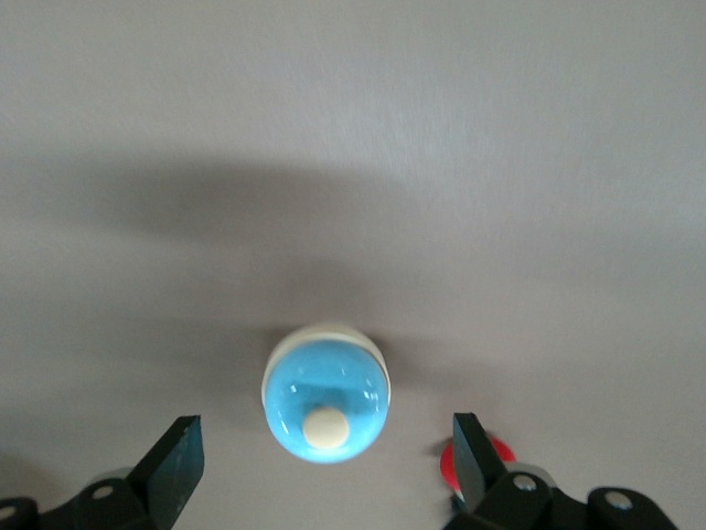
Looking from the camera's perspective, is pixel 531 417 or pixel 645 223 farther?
pixel 531 417

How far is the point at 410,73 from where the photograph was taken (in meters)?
0.19

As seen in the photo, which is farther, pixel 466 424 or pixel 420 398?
pixel 420 398

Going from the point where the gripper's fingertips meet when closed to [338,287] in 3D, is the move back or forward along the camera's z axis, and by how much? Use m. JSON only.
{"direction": "forward", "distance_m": 0.043}

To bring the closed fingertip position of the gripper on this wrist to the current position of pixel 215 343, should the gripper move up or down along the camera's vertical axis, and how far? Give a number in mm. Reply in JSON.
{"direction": "up", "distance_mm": 22}

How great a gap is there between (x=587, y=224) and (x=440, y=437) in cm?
13.4

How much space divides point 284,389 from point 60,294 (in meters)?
0.11

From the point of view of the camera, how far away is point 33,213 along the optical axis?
186 mm

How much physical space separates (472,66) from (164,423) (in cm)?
22.6

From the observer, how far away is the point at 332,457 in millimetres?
189

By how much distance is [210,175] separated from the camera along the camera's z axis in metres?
0.19

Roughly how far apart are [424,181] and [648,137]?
10.9 centimetres

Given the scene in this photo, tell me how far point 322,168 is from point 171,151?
6.6 cm

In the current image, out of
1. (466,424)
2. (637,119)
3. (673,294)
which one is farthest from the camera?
(673,294)

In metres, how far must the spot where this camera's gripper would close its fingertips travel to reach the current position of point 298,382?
0.03

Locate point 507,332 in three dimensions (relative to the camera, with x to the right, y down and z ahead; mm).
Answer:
(78, 34, 219)

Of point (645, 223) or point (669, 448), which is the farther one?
point (669, 448)

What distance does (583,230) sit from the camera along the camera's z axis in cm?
20.9

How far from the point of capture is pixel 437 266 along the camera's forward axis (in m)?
0.21

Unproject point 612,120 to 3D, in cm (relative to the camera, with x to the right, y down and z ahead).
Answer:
(12.0, -6.8, 19.7)

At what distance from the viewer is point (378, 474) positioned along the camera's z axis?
23.3 centimetres

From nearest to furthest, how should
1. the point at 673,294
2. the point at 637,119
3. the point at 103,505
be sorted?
the point at 103,505 < the point at 637,119 < the point at 673,294

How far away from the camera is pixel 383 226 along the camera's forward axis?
0.20 meters

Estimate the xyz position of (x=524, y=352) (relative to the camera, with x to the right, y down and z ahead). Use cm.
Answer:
(8.8, 4.5, 22.2)

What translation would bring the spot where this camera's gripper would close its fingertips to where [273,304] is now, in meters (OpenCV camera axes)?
(-0.029, -0.042, 0.042)

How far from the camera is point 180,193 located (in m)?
0.19

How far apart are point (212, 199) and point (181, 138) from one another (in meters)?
0.03
